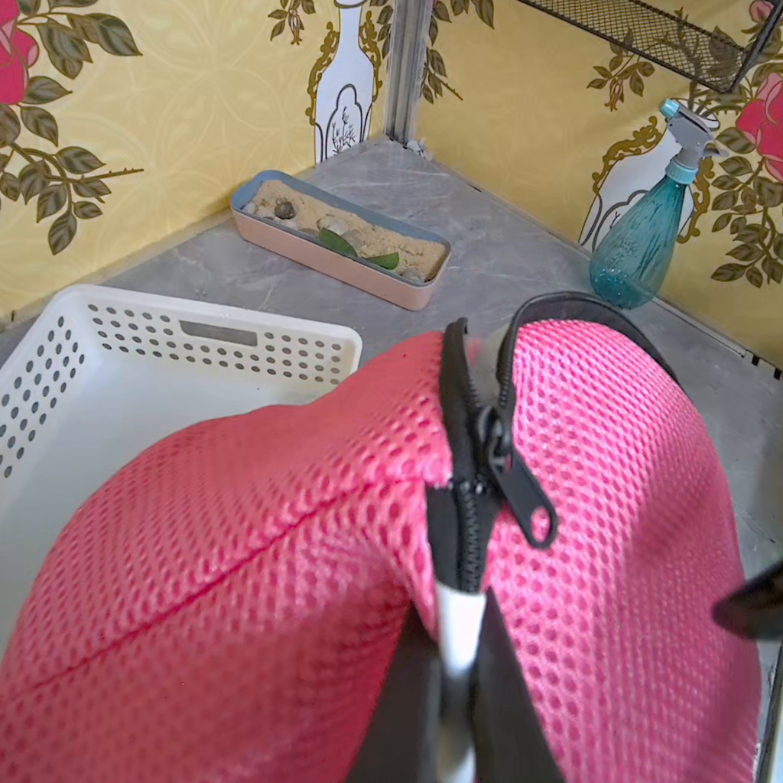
**Question:** The laundry bag at pixel (238, 576) would vanish from the frame earliest under a pan in which direction, left or right?
**Answer:** Right.

**Question:** If the laundry bag at pixel (238, 576) must leave the photo by the nearest side, which way does it travel, right or left?
**Answer:** Left.

